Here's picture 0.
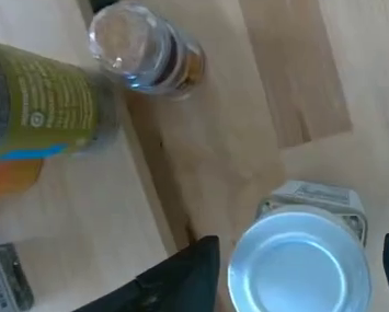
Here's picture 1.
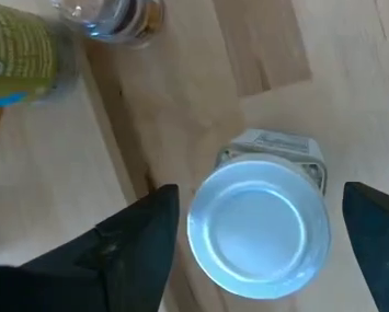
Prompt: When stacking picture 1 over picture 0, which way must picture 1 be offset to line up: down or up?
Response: down

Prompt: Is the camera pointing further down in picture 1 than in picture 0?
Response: yes

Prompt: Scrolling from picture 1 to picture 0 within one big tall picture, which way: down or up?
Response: up

